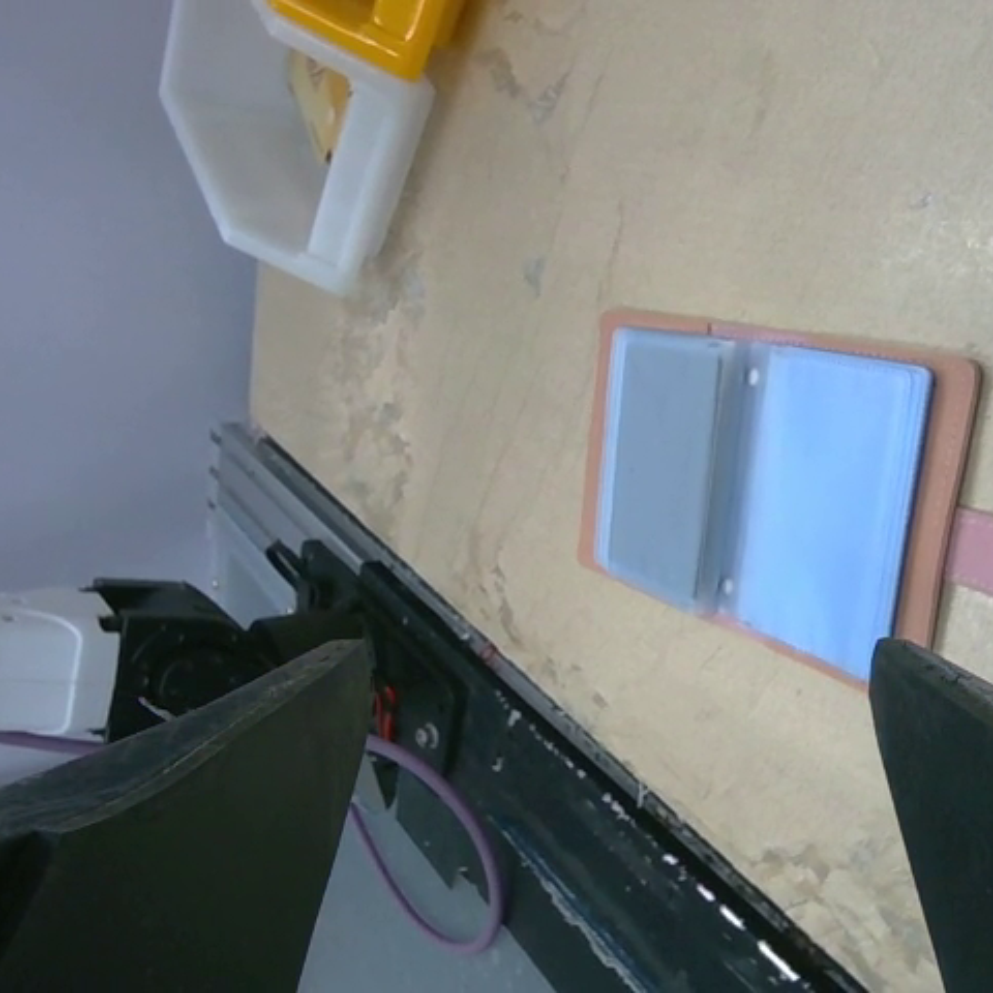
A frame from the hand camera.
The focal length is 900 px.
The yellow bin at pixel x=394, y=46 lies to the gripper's left.
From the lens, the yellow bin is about 39.1 cm away.
